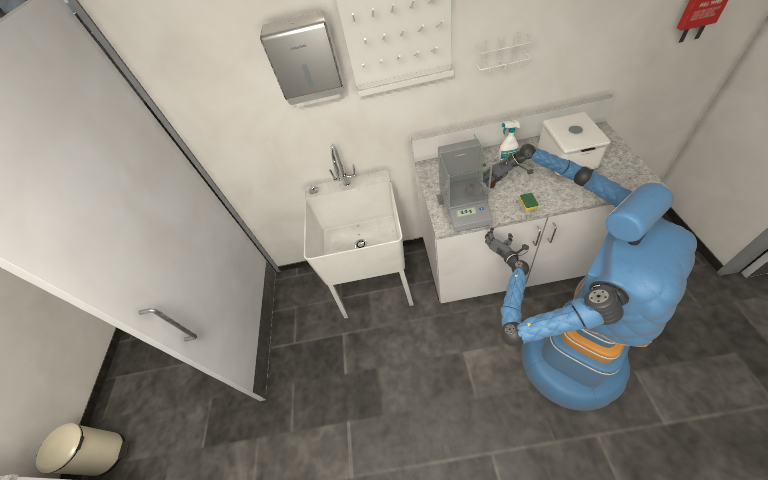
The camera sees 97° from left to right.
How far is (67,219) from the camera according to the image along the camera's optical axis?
118.3 cm

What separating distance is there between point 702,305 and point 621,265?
165.5 cm

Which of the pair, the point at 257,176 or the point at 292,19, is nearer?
the point at 292,19

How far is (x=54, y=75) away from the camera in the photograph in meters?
1.25

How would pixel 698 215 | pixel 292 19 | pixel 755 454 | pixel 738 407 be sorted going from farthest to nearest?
pixel 698 215 → pixel 738 407 → pixel 755 454 → pixel 292 19

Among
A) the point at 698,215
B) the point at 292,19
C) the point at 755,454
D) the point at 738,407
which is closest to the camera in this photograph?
the point at 292,19

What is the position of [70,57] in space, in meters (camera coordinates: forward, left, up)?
(1.328, 1.211, 0.705)

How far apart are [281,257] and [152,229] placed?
4.205 ft

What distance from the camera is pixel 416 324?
2477mm

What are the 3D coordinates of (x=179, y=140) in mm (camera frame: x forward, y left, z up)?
(1884, 1120, 545)

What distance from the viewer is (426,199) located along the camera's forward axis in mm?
1969

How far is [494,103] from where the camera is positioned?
196.9 cm

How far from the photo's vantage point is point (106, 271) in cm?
129.5

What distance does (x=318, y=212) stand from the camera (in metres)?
2.29

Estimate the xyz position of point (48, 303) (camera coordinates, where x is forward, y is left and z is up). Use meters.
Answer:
(2.326, 2.269, -0.429)

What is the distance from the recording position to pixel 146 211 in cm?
156.7

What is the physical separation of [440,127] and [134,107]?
1.57m

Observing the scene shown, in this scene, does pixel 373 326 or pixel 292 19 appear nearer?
pixel 292 19

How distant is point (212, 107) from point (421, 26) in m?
1.11

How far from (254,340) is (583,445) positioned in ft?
6.81

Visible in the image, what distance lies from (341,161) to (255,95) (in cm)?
57.7

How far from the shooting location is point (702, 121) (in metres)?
2.25
